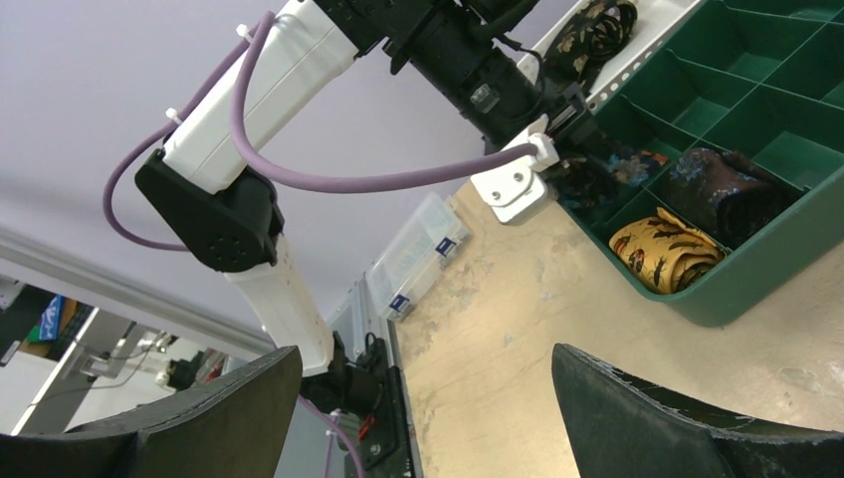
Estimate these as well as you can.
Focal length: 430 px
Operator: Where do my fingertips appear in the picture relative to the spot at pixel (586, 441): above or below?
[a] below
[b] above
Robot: b
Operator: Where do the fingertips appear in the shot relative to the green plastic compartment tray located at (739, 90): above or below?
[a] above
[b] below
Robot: b
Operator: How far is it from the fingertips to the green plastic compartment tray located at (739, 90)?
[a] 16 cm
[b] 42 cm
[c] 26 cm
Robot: b
